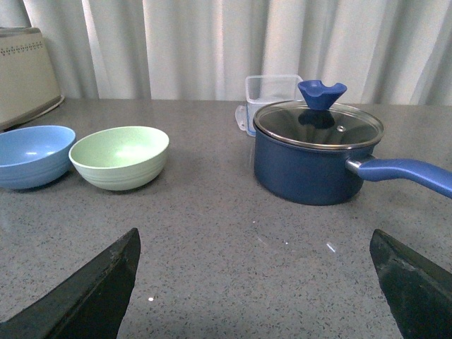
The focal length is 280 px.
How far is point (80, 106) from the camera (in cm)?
73.8
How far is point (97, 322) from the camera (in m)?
0.073
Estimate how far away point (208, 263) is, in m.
0.288
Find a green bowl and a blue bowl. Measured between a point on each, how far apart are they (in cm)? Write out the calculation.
Green bowl: pixel (120, 158), depth ≈ 45.4 cm
Blue bowl: pixel (33, 152), depth ≈ 45.7 cm
Difference in the image plane ≈ 14.6 cm
Depth difference = 45.7 - 45.4 = 0.3 cm
Total distance = sqrt(difference in the image plane^2 + depth difference^2) = sqrt(14.6^2 + 0.3^2) = 14.6 cm
